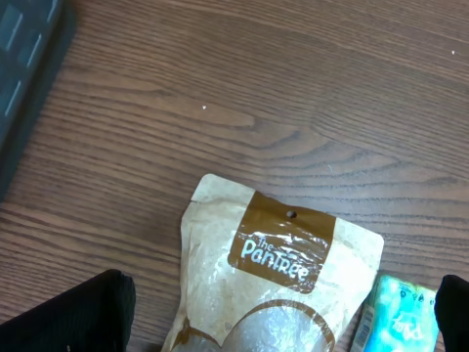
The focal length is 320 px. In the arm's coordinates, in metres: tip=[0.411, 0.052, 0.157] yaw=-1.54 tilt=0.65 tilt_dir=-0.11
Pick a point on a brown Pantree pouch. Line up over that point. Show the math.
Brown Pantree pouch: at (279, 262)
Spot straight below the gripper: (261, 258)
Gap right in the image ≈ 0.014 m
Gap up in the image ≈ -0.003 m
Image right, in the arm's axes = (cos(yaw), sin(yaw)) = (cos(-1.54), sin(-1.54)) = (0.031, -1.000)
Image up, in the arm's axes = (-sin(yaw), cos(yaw)) = (1.000, 0.031)
Move = gap right · image right + gap up · image up = 0.014 · (0.031, -1.000) + (-0.003) · (1.000, 0.031) = (-0.003, -0.014) m
Target = tip + move = (0.411, 0.052) + (-0.003, -0.014) = (0.408, 0.038) m
Length of the move = √((-0.003)² + (-0.014)²) = 0.014 m
Lined up to begin with (within 0.02 m)? 0.014 < 0.02, so yes
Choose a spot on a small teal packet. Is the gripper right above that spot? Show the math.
Small teal packet: at (397, 329)
Spot straight below the gripper: (261, 258)
Gap right in the image ≈ 0.099 m
Gap up in the image ≈ -0.051 m
Image right, in the arm's axes = (cos(yaw), sin(yaw)) = (cos(-1.54), sin(-1.54)) = (0.031, -1.000)
Image up, in the arm's axes = (-sin(yaw), cos(yaw)) = (1.000, 0.031)
Move = gap right · image right + gap up · image up = 0.099 · (0.031, -1.000) + (-0.051) · (1.000, 0.031) = (-0.048, -0.101) m
Target = tip + move = (0.411, 0.052) + (-0.048, -0.101) = (0.363, -0.049) m
Length of the move = √((-0.048)² + (-0.101)²) = 0.112 m
Lined up (within 0.02 m)? 0.112 ≥ 0.02, so no
